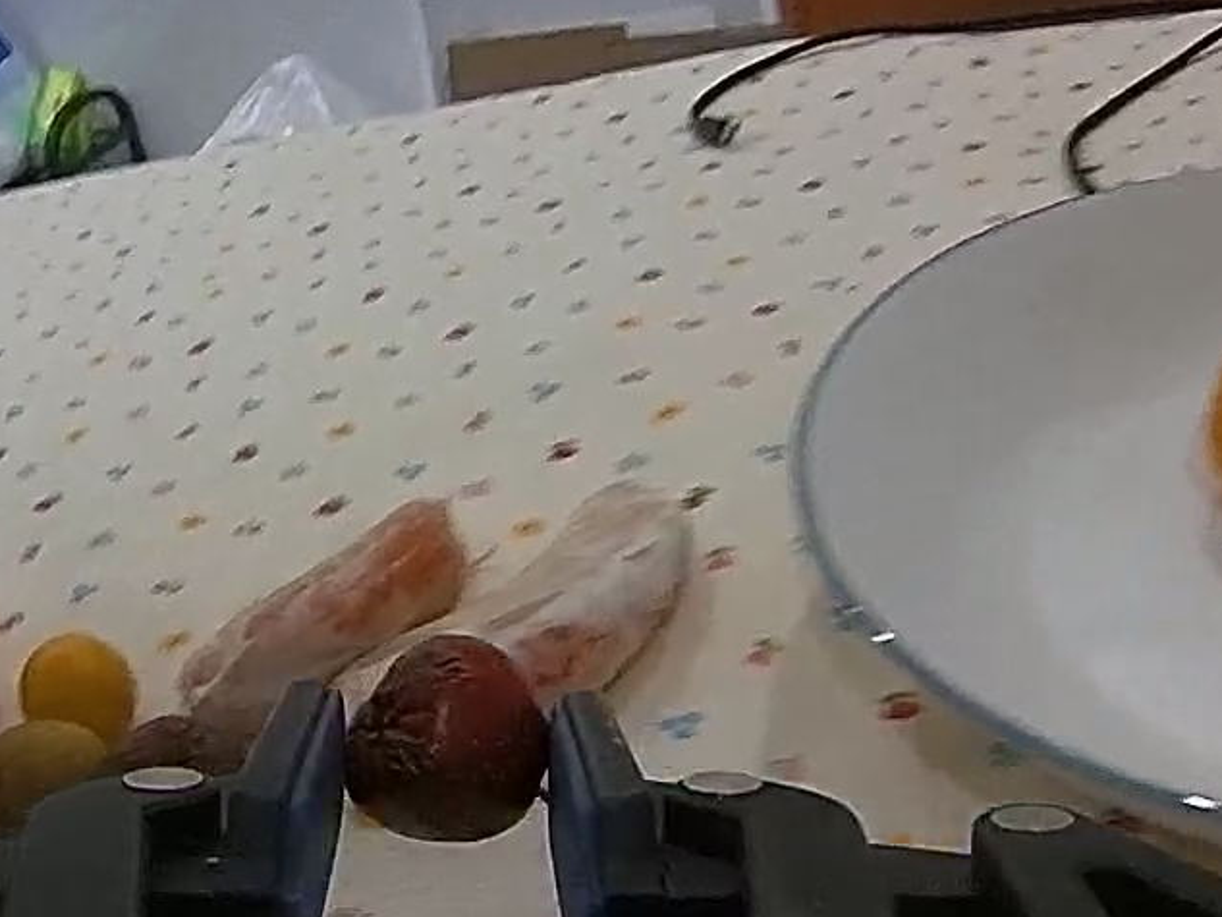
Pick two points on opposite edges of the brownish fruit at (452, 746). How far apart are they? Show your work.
Actual size ≈ 1.9 cm
Edge pixels: (394, 829), (511, 664)
Size in the image = √((511 - 394)² + (829 - 664)²) = 202 px
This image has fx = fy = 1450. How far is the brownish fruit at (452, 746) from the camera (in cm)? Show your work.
Depth = focal length · actual size / size in the image = 1450 · 1.9 / 202 = 13.6 cm
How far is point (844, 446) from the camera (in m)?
0.248
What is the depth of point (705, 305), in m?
0.389
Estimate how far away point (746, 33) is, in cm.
170.3
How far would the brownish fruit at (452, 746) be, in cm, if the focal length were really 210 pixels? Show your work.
Depth = focal length · actual size / size in the image = 210 · 1.9 / 202 = 2.0 cm
